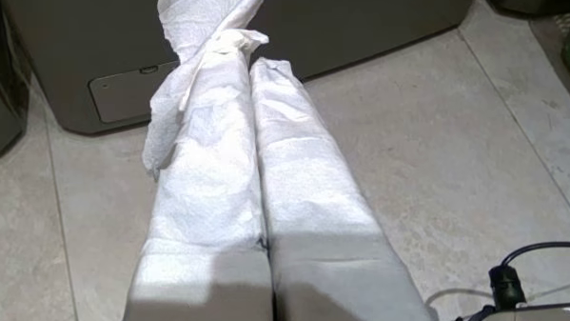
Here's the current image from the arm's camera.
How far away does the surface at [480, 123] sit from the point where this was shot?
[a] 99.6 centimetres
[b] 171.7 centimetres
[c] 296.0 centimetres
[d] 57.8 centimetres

[a]

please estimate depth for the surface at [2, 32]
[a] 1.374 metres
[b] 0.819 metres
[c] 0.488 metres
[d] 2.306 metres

[b]

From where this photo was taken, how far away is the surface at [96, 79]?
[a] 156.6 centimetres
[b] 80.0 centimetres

[b]

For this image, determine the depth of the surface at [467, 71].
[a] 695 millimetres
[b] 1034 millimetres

[b]

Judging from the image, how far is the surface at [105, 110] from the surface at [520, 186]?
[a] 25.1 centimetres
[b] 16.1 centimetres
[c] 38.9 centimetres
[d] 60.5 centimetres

[d]

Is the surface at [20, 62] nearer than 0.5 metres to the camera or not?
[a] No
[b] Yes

[a]

